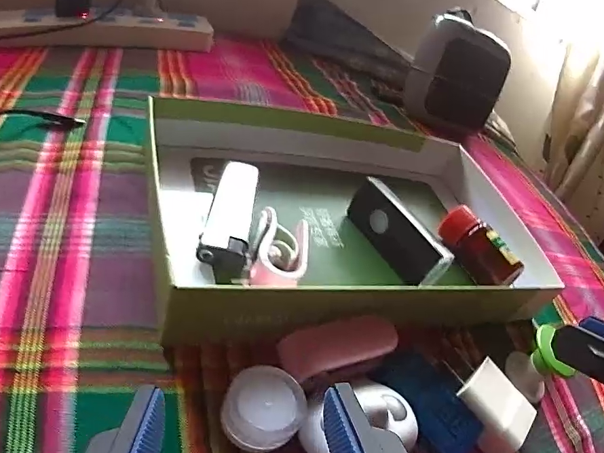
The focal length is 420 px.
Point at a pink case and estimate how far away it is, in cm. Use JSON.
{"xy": [338, 345], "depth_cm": 15.3}
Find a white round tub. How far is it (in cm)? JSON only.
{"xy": [263, 409], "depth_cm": 13.3}
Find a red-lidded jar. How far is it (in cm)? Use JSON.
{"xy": [480, 246], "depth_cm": 21.6}
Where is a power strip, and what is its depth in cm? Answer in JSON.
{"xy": [93, 26], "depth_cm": 34.5}
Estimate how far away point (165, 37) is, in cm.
37.4
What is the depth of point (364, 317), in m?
0.162
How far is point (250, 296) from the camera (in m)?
0.142
